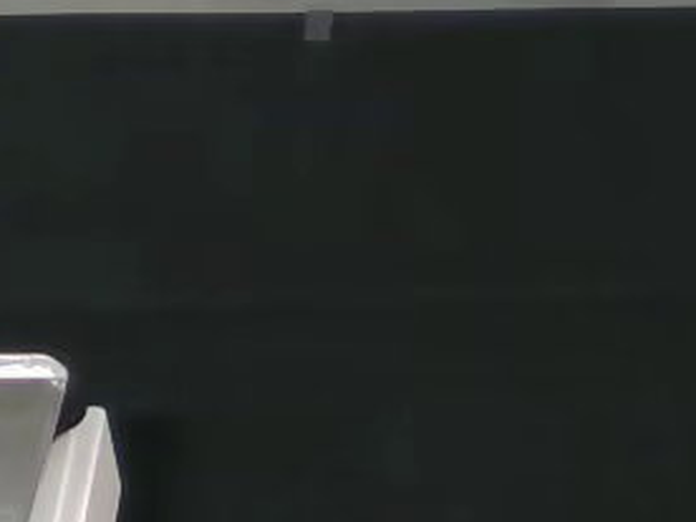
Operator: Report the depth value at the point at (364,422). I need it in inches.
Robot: 28.8
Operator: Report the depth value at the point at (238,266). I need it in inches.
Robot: 32.9
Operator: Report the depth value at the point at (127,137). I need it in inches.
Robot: 37.1
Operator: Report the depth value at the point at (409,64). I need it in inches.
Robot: 39.7
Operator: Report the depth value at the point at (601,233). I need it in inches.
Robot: 33.5
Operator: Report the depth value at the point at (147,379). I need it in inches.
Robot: 30.0
